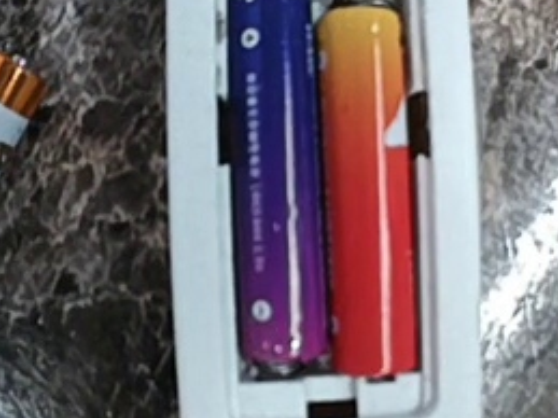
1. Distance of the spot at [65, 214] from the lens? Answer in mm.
99
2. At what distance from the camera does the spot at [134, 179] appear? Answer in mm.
100
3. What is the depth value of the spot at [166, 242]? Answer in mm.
100
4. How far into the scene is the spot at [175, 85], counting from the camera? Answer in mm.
81
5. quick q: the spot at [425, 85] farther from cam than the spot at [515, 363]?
no
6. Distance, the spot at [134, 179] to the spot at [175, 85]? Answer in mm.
23
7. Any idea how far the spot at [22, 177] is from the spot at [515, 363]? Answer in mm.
76
